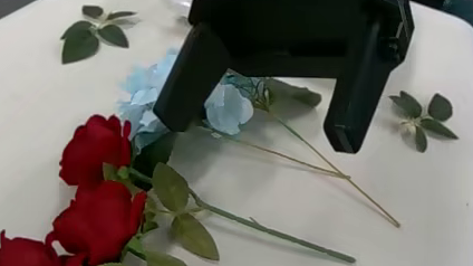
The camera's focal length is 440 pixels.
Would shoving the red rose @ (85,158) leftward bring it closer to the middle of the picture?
no
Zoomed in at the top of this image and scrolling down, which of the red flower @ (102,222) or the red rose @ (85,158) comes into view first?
the red rose
